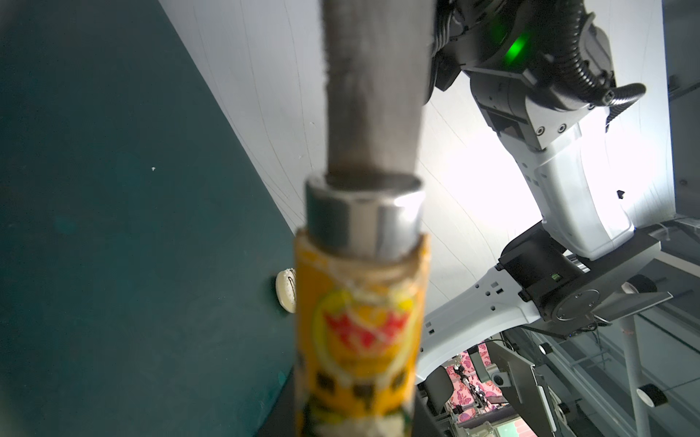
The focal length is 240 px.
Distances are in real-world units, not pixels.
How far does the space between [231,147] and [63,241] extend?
341mm

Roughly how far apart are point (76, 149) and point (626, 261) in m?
0.524

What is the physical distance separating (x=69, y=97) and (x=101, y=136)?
34mm

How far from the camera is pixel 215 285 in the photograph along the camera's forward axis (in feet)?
0.934

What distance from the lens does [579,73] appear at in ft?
0.527

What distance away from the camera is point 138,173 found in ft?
0.823

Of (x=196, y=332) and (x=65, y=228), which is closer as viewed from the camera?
(x=65, y=228)

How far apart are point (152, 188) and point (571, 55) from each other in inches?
14.65

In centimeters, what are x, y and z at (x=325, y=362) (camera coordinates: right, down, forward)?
(-0.5, 3.0, 5.1)

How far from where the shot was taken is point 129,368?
0.174 metres

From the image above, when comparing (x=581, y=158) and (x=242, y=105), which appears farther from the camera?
(x=242, y=105)

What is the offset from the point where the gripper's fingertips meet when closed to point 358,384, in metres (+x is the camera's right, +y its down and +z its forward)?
(0.002, -0.017, -0.044)

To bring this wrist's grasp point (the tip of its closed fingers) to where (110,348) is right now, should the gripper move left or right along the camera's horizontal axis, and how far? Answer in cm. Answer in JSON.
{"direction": "left", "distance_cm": 16.4}

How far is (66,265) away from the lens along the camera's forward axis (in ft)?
0.545

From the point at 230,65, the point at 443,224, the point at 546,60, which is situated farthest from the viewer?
the point at 443,224

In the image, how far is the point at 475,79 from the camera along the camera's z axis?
212 millimetres

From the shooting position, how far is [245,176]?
48.1 centimetres

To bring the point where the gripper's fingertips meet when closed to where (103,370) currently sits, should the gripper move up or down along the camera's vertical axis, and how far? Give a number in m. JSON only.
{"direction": "down", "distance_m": 0.047}

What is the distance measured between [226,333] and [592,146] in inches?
15.38

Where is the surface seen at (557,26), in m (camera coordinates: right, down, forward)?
(0.135, -0.112, 0.157)

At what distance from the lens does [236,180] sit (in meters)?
0.443

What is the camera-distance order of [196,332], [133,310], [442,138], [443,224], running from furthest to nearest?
1. [443,224]
2. [442,138]
3. [196,332]
4. [133,310]

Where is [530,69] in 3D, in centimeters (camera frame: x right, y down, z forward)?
(12.8, -9.4, 17.1)

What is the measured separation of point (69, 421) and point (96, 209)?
0.137m

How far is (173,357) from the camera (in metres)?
0.207

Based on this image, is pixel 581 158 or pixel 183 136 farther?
pixel 183 136

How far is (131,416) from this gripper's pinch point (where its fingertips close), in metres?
0.179
